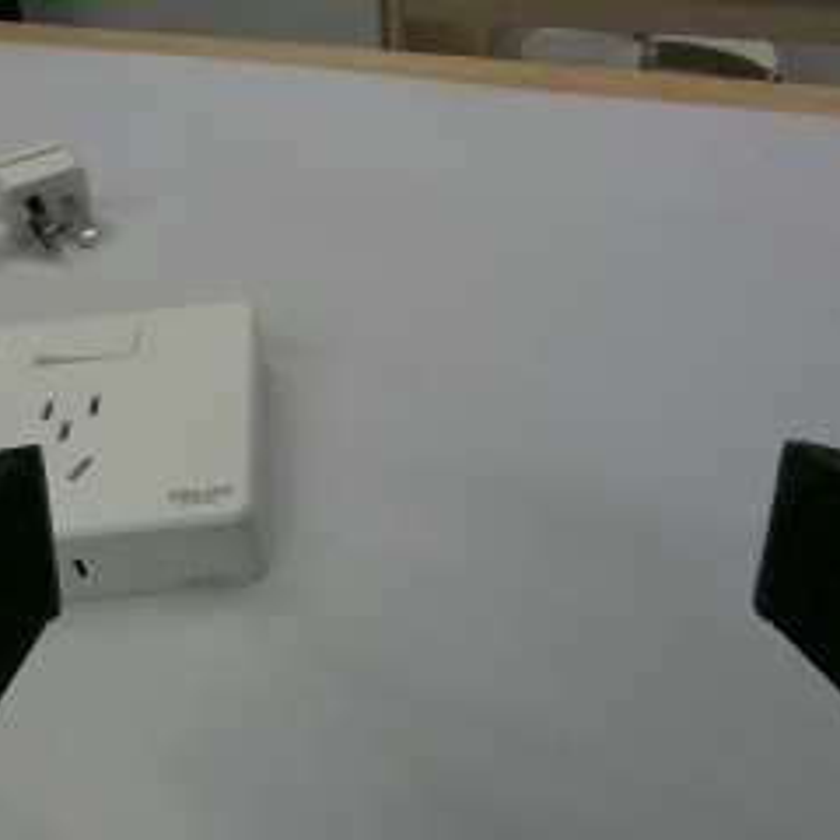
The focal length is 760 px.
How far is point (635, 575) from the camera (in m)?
0.180
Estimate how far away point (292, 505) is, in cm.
20.4
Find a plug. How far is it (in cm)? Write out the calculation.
Location: (36, 176)
Edge pixels: (2, 212), (85, 187)
Size in the image = sqrt((85 - 2)^2 + (212 - 187)^2) = 87 px
Actual size: about 3.5 cm
Distance = focal length * actual size / size in the image = 760 * 3.5 / 87 = 30.6 cm
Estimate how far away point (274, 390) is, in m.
0.239
